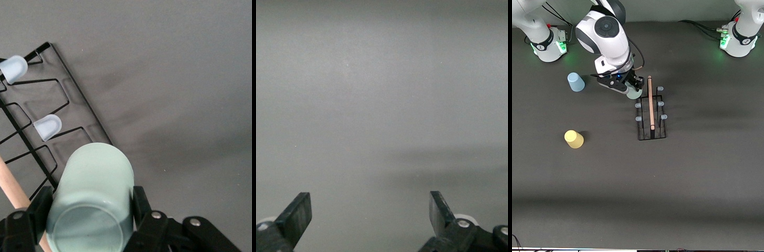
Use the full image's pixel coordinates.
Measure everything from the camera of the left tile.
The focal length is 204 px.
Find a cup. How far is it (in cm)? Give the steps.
Position in the image: (92, 189)
Edges: (55, 196), (131, 199)
Size in pixels = √((131 − 55)² + (199 − 196)²) = 76 px
True size ≈ 5.2 cm
Depth = focal length × true size / size in pixels = 204 × 5.2 / 76 = 14.0 cm
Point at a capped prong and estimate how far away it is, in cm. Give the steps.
Position in the image: (46, 127)
Edges: (37, 133), (60, 119)
Size in pixels = √((60 − 37)² + (133 − 119)²) = 27 px
True size ≈ 2.5 cm
Depth = focal length × true size / size in pixels = 204 × 2.5 / 27 = 18.9 cm
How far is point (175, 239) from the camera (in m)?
0.101
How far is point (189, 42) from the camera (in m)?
0.307
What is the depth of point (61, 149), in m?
0.360
